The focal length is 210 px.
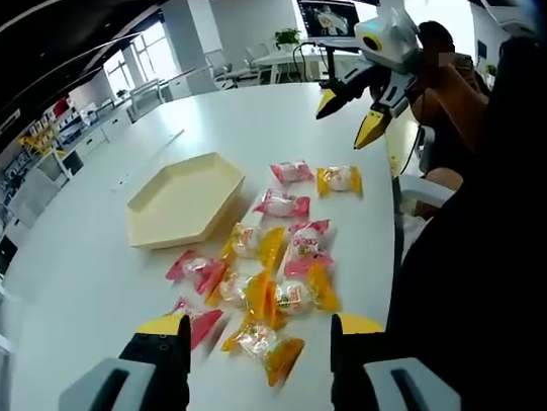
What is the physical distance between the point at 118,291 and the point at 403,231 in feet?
1.601

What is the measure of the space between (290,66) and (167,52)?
11.234 feet

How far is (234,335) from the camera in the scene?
0.166m

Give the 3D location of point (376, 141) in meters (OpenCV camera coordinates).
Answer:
(0.208, -0.129, 0.379)

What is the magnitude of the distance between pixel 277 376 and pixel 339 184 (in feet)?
0.801

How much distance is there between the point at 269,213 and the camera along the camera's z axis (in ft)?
0.894

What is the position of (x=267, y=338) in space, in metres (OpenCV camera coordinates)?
(-0.004, 0.112, 0.156)

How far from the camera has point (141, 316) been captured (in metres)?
0.197

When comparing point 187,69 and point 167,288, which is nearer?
point 167,288

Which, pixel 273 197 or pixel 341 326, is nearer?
pixel 341 326

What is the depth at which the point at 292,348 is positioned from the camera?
0.505ft

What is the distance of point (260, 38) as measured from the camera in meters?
3.045

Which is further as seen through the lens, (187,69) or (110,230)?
(187,69)

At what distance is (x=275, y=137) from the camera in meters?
0.442

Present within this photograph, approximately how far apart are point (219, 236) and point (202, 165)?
0.166 m

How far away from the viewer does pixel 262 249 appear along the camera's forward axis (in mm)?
232

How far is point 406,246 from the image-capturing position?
1.042 ft

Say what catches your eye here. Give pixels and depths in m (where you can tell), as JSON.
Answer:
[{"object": "white table", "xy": [82, 280]}, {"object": "cream hexagonal bowl", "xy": [183, 198], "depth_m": 0.334}, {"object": "yellow packet", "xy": [264, 345], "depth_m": 0.149}, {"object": "white chair", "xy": [426, 190], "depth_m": 0.373}]
